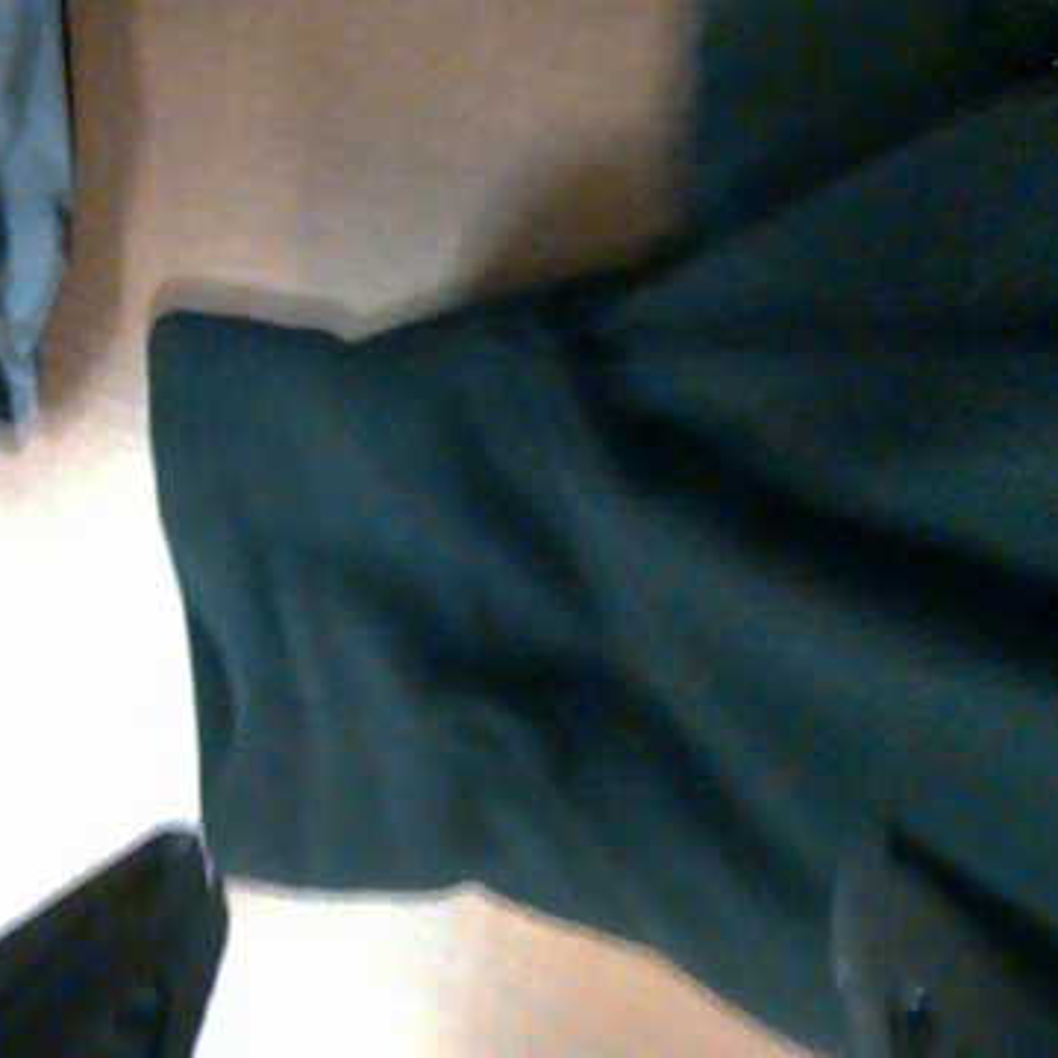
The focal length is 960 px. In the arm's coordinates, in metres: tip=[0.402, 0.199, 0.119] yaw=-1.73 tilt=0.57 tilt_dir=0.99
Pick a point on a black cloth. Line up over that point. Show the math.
Black cloth: at (915, 518)
Where the gripper would land: (788, 625)
Error right in the image ≈ 0.019 m
Error up in the image ≈ 0.020 m
Image right, in the arm's axes = (cos(yaw), sin(yaw)) = (cos(-1.73), sin(-1.73)) = (-0.159, -0.987)
Image up, in the arm's axes = (-sin(yaw), cos(yaw)) = (0.987, -0.159)
Move = error right * image right + error up * image up = 0.019 * (-0.159, -0.987) + 0.020 * (0.987, -0.159) = (0.017, -0.022) m
Target = tip + move = (0.402, 0.199) + (0.017, -0.022) = (0.419, 0.177) m
Length of the move = sqrt(0.017^2 + (-0.022)^2) = 0.028 m
Lined up to begin with (within 0.02 m)? 0.028 >= 0.02, so no
